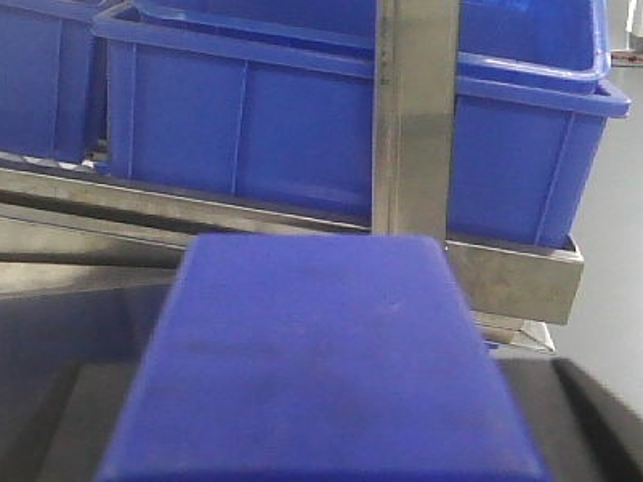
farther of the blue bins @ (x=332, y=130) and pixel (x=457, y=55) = The blue bins @ (x=332, y=130).
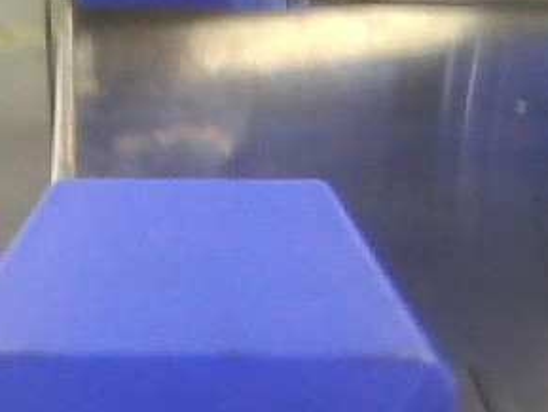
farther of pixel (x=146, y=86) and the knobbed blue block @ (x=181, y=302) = Pixel (x=146, y=86).
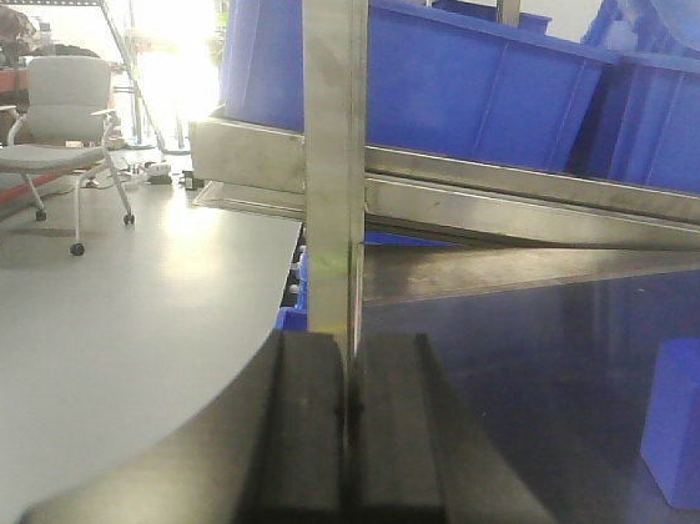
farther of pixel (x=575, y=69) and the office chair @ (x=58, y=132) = The office chair @ (x=58, y=132).
